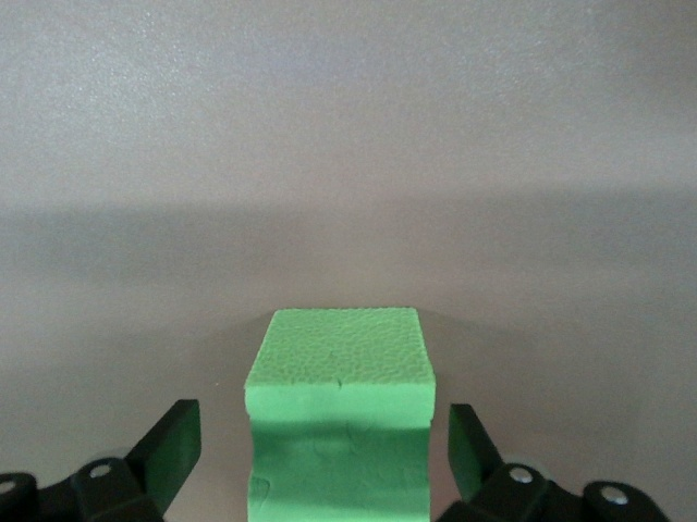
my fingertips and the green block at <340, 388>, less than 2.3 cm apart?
no

